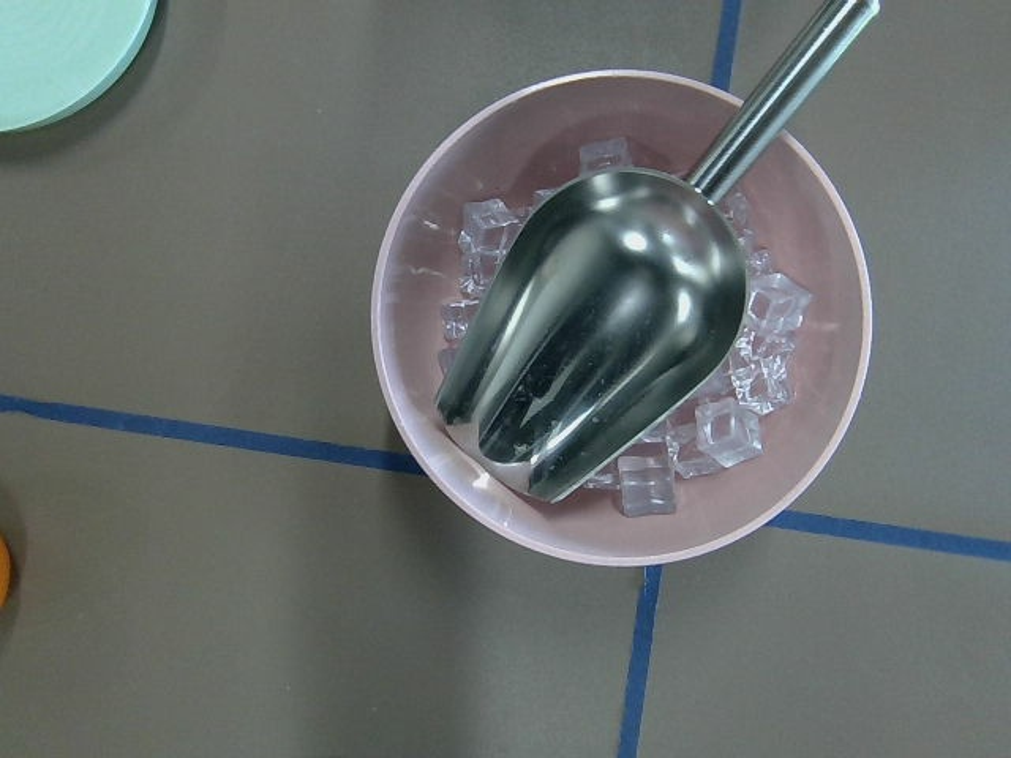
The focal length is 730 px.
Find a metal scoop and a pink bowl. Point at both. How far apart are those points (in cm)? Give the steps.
Metal scoop: pixel (612, 311), depth ≈ 30.4 cm
Pink bowl: pixel (517, 149), depth ≈ 33.1 cm
Difference in the image plane ≈ 8.6 cm
Depth difference = 33.1 − 30.4 = 2.7 cm
Total distance = √(difference in the image plane² + depth difference²) = √(8.6² + 2.7²) = 9.0 cm
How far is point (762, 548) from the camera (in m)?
0.385
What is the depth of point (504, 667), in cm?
38.4
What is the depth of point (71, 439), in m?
0.394
